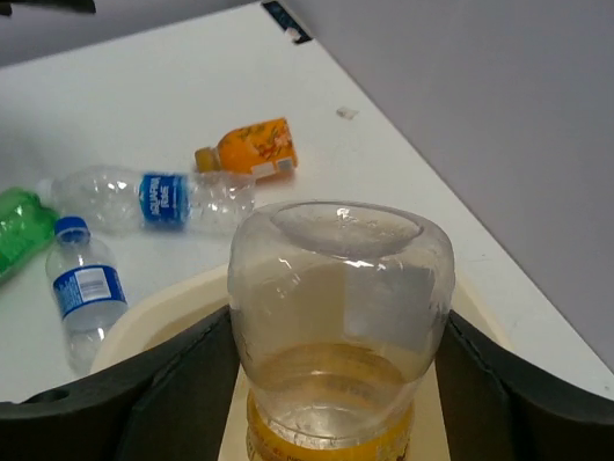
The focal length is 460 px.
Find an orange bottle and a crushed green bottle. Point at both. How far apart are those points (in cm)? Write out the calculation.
Orange bottle: pixel (257, 151), depth ≈ 53.1 cm
Crushed green bottle: pixel (21, 224), depth ≈ 45.0 cm
Gap in the image plane ≈ 23.9 cm
Depth gap = 53.1 - 45.0 = 8.1 cm
Total distance = √(gap in the image plane² + depth gap²) = √(23.9² + 8.1²) = 25.2 cm
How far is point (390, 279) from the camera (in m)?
0.122
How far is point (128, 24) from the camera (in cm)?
67.5
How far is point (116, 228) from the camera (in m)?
0.504
